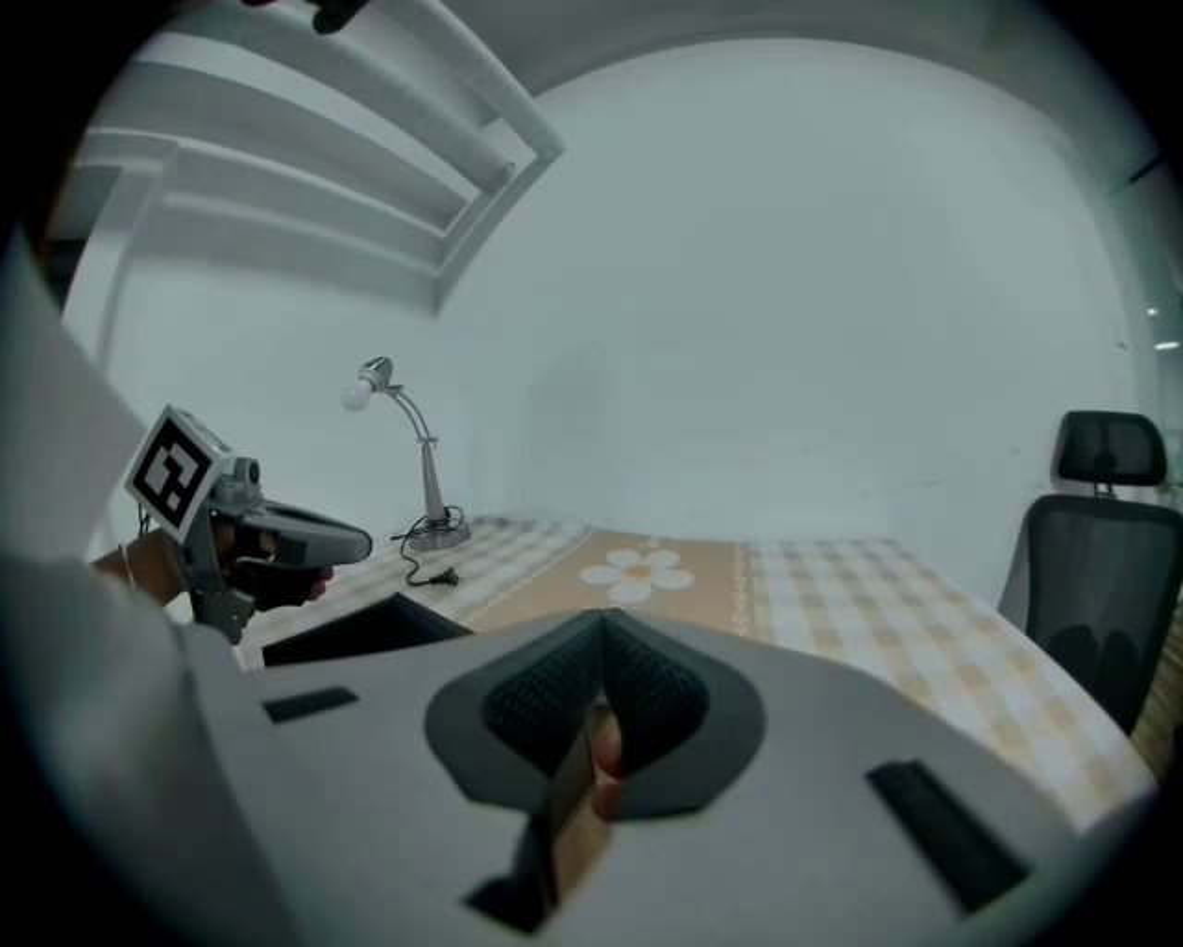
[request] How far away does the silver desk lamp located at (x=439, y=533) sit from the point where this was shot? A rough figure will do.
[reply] about 0.58 m
